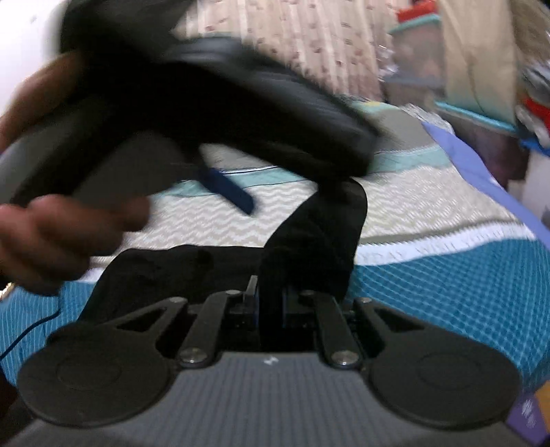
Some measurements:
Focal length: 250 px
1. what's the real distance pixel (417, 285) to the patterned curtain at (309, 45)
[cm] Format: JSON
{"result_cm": 134.2}
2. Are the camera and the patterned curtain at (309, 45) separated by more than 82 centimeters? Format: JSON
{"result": true}
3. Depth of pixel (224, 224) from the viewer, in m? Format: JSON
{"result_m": 0.503}
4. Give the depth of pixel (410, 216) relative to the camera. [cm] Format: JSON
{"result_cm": 40.2}
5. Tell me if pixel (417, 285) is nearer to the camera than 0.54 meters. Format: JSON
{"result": true}
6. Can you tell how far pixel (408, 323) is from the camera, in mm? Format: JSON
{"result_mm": 69}
